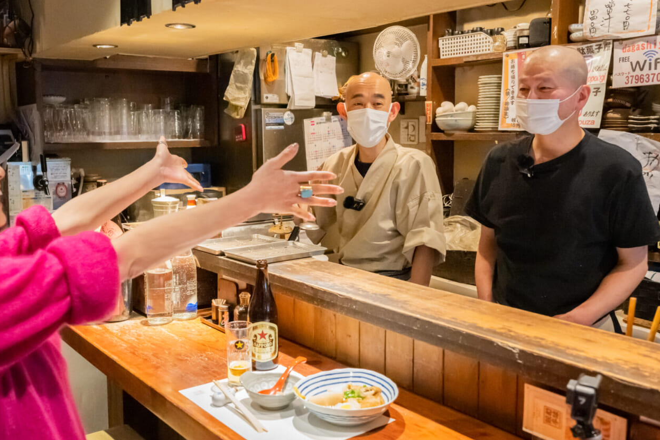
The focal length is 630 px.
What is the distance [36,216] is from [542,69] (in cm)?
181

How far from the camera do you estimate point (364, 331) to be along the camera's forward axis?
6.48 feet

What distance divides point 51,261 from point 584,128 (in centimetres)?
300

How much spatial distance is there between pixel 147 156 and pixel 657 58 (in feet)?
9.67

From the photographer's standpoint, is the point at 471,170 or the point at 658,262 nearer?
the point at 658,262

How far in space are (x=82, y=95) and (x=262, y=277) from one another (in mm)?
2208

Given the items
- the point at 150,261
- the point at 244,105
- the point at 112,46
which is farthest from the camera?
the point at 244,105

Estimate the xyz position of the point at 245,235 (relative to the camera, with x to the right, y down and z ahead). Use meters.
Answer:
(-0.40, 0.07, 2.98)

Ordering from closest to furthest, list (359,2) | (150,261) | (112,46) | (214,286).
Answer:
(150,261)
(359,2)
(214,286)
(112,46)

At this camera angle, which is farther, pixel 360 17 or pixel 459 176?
pixel 459 176

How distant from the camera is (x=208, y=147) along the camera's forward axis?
413cm

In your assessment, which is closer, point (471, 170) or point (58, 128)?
point (58, 128)

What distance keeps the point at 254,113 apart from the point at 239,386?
7.37 ft

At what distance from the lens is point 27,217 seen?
143 centimetres

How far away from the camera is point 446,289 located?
3852 millimetres

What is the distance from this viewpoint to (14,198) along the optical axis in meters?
3.16

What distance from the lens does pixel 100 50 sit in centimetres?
331

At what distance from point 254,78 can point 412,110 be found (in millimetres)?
1293

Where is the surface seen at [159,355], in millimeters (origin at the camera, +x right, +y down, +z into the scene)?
(-586, 466, 2150)

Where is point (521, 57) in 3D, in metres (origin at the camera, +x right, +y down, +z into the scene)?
(1.04, -0.89, 3.41)

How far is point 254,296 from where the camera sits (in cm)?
223

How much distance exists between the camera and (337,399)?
67.1 inches

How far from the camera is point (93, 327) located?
2.47 m
